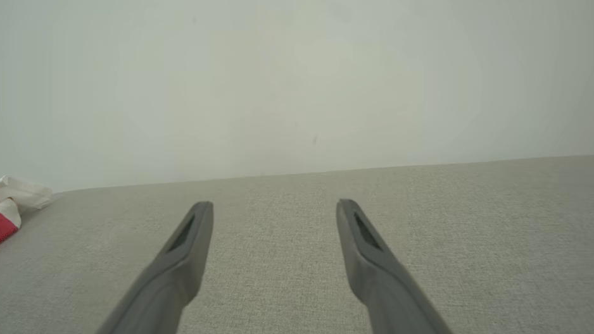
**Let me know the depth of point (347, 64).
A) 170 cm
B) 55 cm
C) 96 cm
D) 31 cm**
B)

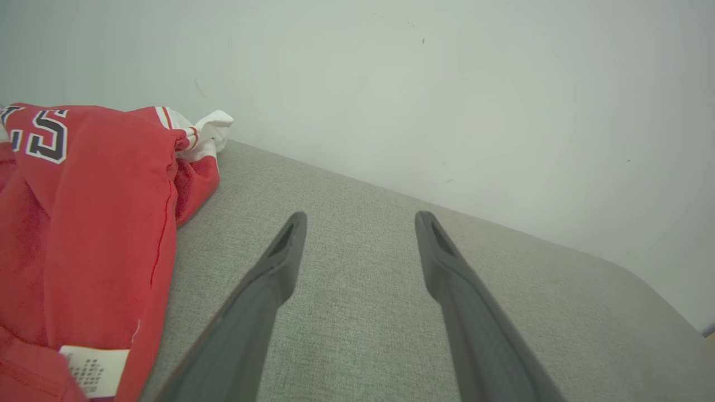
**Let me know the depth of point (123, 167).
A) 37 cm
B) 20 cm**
B)

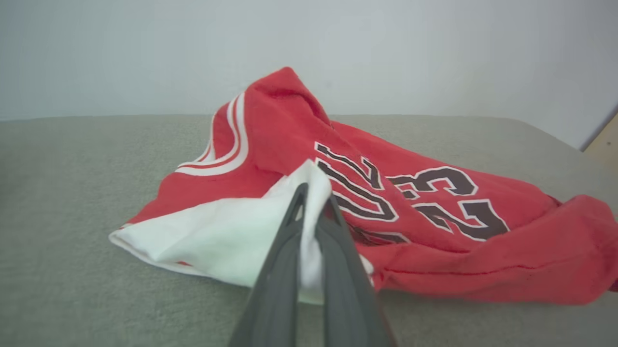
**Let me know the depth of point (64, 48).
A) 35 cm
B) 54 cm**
A)

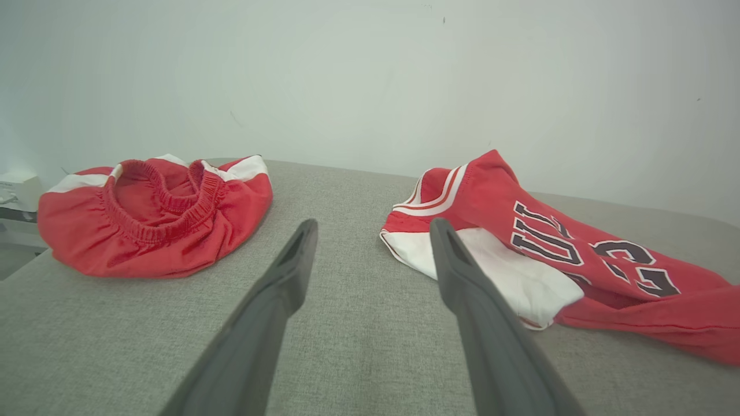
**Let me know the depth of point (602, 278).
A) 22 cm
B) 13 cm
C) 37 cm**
A)

